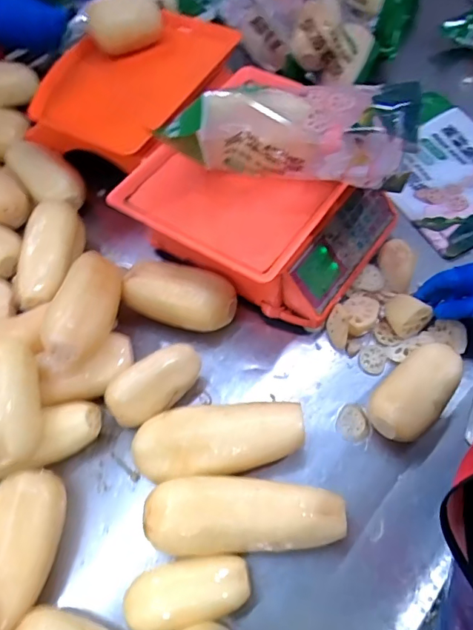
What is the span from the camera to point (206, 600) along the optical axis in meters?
0.414

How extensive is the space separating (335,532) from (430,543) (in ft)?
0.357

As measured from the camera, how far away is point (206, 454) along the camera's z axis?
0.473m

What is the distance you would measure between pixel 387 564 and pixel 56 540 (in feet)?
1.121

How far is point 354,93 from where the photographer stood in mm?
485

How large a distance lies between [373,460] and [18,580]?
385 mm

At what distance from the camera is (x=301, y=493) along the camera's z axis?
452mm

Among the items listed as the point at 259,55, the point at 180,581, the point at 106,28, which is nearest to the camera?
the point at 180,581

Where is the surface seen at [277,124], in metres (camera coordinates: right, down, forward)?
(0.043, -0.196, 0.494)

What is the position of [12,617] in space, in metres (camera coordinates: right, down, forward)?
(-0.214, 0.290, 0.429)

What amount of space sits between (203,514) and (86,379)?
209mm

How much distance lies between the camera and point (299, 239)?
0.514 meters

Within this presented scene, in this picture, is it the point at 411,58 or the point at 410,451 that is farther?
the point at 411,58

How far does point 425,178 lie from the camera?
0.694 metres

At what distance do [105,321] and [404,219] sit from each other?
434 millimetres

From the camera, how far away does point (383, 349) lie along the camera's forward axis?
568mm

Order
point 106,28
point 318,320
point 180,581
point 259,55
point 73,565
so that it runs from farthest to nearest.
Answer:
point 259,55 > point 106,28 > point 318,320 > point 73,565 > point 180,581

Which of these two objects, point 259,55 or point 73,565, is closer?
point 73,565

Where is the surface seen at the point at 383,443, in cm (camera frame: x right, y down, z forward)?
(16.7, 14.7, 51.4)

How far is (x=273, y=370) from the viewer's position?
58.0cm

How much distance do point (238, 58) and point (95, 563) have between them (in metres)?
0.790

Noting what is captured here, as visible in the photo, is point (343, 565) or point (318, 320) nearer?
point (343, 565)

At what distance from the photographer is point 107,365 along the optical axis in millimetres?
538
